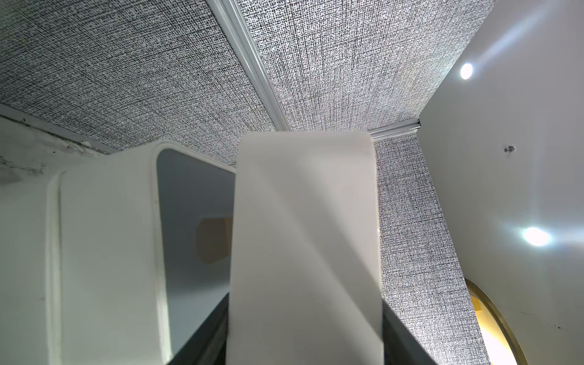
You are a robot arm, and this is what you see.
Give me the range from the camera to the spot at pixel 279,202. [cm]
Estimated at 8.0 centimetres.

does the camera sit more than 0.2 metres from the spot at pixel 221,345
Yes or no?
No.

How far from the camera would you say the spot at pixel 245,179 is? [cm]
Maybe 8.2 centimetres.

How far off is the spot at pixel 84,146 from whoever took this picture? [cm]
48.9 centimetres from the camera.

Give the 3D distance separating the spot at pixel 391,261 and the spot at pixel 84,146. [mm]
Approximately 918 millimetres.

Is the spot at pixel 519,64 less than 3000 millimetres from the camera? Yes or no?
Yes.

